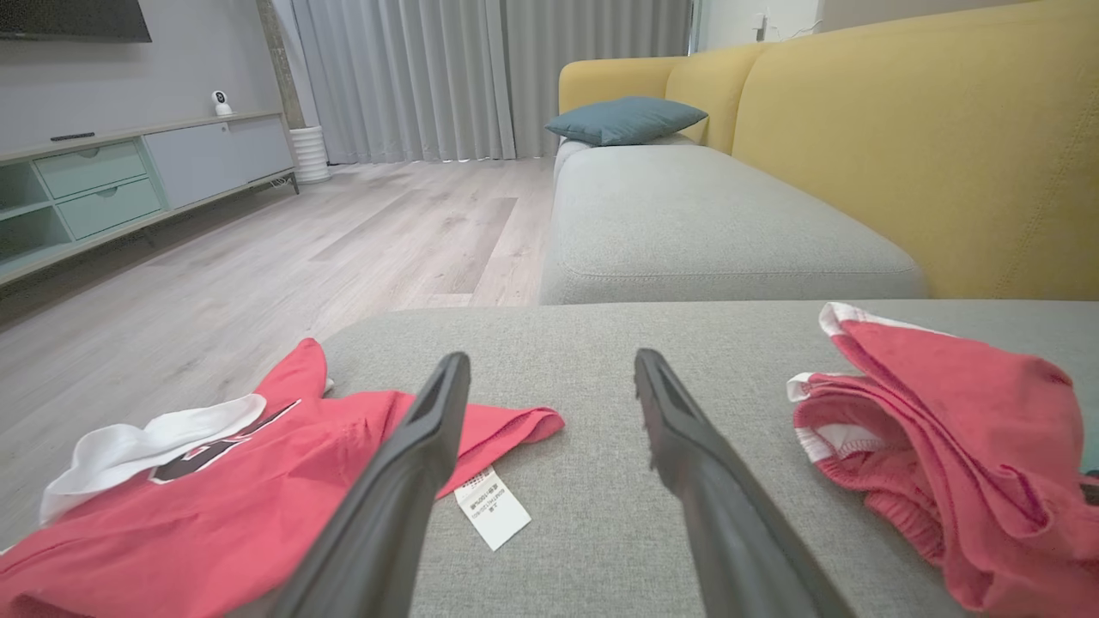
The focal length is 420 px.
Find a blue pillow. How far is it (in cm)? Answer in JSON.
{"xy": [628, 121], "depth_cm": 154.8}
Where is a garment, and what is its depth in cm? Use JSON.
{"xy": [944, 432], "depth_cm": 17.0}
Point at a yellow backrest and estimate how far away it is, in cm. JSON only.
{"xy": [921, 118], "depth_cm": 64.0}
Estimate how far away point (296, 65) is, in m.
3.129
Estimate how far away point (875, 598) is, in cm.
17.6
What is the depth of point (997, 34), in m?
0.528
